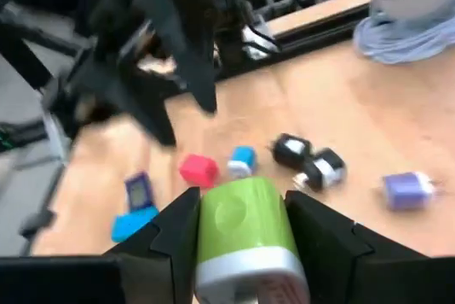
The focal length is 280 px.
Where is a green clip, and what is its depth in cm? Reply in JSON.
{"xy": [244, 227], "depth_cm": 7.6}
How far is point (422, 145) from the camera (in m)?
0.311
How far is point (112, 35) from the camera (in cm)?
18.1
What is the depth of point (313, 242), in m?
0.077
